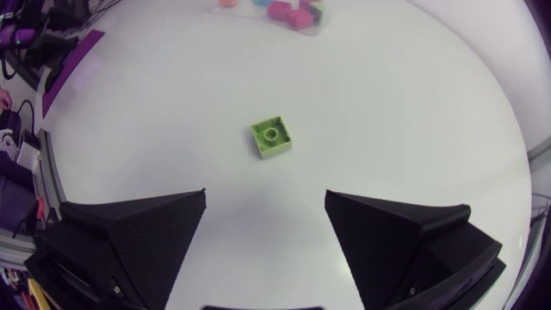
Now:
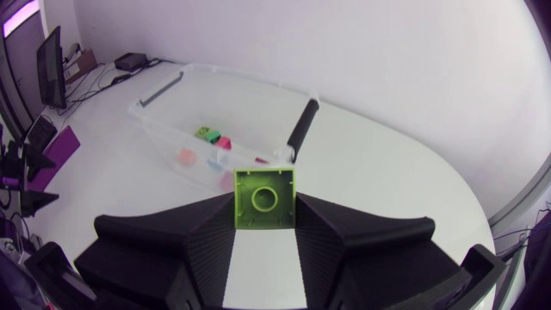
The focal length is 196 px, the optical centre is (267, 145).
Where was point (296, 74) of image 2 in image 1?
out of view
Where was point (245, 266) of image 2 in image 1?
[296, 81]
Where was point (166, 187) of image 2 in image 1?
[202, 25]
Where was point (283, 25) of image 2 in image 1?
out of view
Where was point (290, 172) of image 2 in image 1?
moved
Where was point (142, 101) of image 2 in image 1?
out of view
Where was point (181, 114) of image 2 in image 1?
out of view
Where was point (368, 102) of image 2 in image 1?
out of view
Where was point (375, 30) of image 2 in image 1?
out of view
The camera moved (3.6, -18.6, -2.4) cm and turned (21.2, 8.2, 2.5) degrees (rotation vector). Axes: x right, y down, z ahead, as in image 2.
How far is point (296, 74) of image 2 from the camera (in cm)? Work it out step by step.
Match in image 1: out of view, so can't triangulate
Depth: about 58.7 cm
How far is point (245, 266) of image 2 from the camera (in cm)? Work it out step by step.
Match in image 1: (296, 81)
Lens distortion: too large to triangulate
Depth: about 27.4 cm
